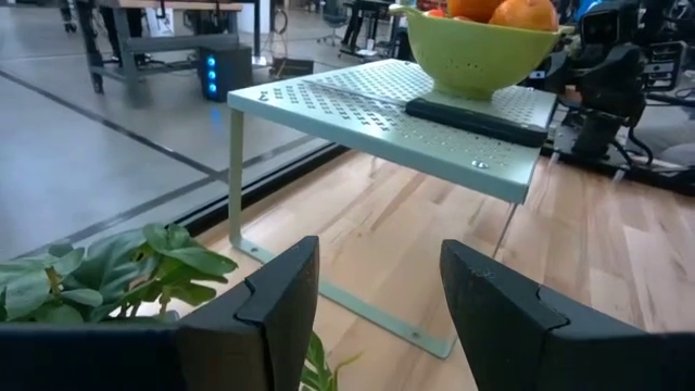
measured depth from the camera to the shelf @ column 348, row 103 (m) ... 0.29
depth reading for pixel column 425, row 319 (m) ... 0.30
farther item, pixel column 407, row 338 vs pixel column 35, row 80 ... pixel column 35, row 80
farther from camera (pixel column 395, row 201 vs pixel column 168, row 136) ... pixel column 168, row 136
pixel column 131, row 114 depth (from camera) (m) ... 2.99
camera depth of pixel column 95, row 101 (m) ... 3.12
